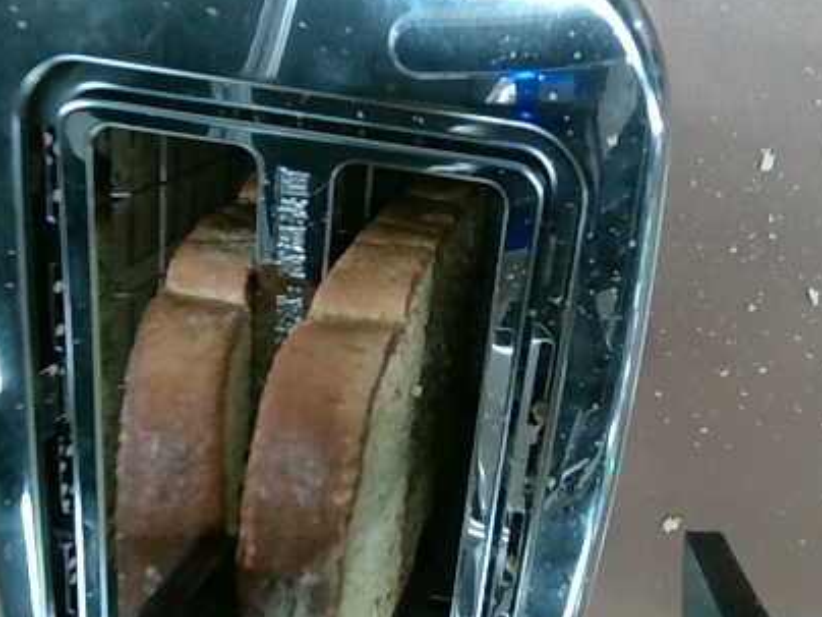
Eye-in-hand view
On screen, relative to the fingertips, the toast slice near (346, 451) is higher.
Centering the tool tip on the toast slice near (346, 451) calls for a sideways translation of 1.8 cm to the left.
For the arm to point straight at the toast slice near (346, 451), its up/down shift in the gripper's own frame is 3.2 cm up.
